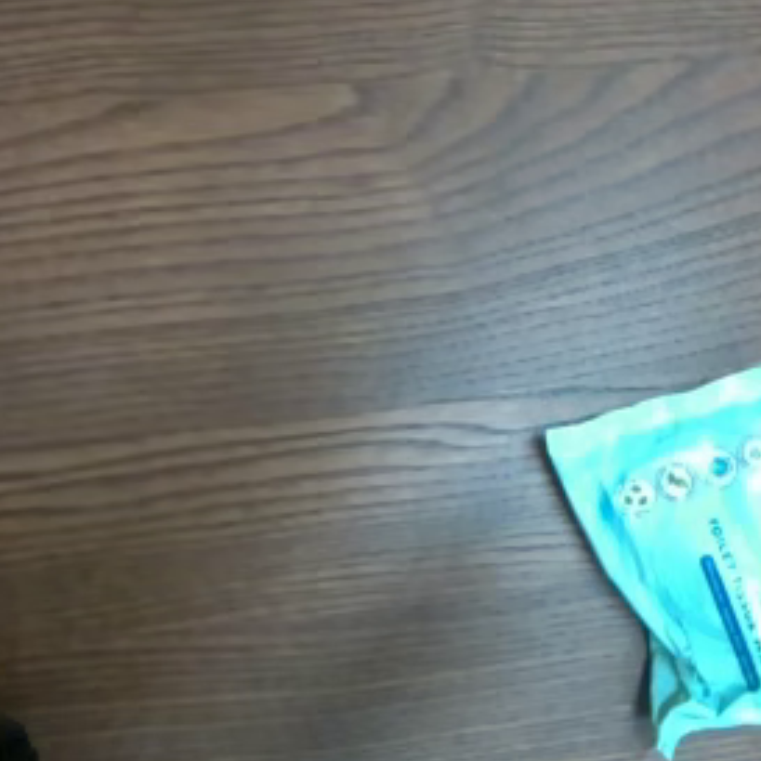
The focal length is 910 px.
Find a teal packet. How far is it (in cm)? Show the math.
Position in the image: (667, 464)
Endpoints: (656, 399), (749, 723)
Size in the image = sqrt((749 - 656)**2 + (723 - 399)**2) = 337 px
True size ~ 12.0 cm
Distance from the camera = focal length * true size / size in the image = 910 * 12.0 / 337 = 32.4 cm
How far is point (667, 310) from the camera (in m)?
0.35
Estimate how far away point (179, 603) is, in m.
0.32
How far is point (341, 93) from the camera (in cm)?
33.4
